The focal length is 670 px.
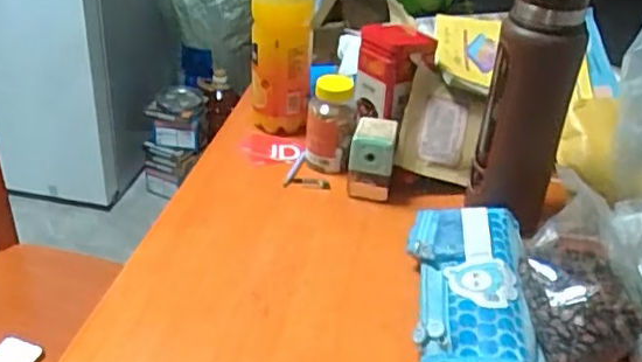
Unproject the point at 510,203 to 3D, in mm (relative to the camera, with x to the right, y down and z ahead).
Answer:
(217, 25, 788)

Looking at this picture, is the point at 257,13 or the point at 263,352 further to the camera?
the point at 257,13

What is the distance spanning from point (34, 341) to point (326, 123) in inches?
23.37

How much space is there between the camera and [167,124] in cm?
197.3

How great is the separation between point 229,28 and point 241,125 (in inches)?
43.10

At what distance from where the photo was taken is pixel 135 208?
199.6cm

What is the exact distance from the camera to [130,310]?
683 millimetres

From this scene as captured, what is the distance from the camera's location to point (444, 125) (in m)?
0.886

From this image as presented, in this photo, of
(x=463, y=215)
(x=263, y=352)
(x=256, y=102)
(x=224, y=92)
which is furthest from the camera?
(x=224, y=92)

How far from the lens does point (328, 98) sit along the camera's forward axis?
2.878ft

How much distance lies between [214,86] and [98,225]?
0.555 meters

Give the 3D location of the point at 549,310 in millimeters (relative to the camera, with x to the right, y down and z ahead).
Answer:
(210, 119, 644)

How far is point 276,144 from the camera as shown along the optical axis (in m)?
0.971

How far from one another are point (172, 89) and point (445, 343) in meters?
1.582

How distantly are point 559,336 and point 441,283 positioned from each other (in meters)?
0.120

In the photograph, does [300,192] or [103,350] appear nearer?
[103,350]

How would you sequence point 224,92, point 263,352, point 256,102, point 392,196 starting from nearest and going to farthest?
point 263,352
point 392,196
point 256,102
point 224,92

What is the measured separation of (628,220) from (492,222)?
0.441ft

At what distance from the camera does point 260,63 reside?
0.937 meters

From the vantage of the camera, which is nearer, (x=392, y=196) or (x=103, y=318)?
(x=103, y=318)

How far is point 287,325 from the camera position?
664 millimetres

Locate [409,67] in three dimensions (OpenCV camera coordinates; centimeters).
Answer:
(11.2, -14.6, 86.1)

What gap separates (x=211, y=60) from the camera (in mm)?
2191
